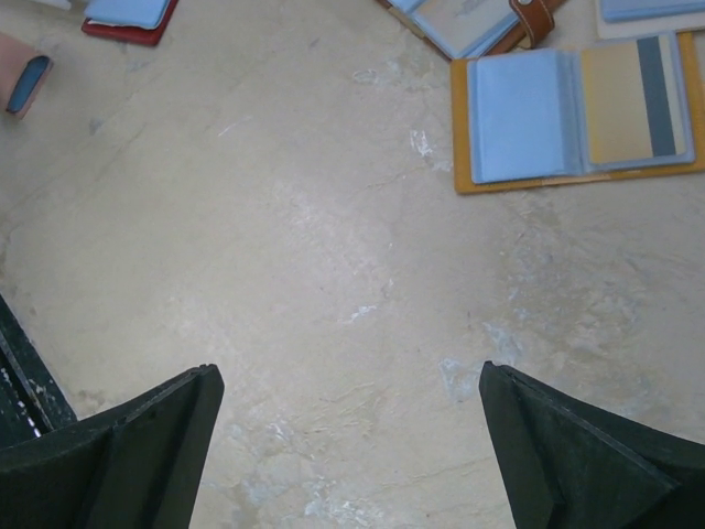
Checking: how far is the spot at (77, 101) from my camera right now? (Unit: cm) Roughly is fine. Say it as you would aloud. Forty-nine centimetres.
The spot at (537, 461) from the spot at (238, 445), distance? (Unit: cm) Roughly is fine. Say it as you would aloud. Twenty-nine centimetres.
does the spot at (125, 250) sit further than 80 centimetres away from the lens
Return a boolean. False
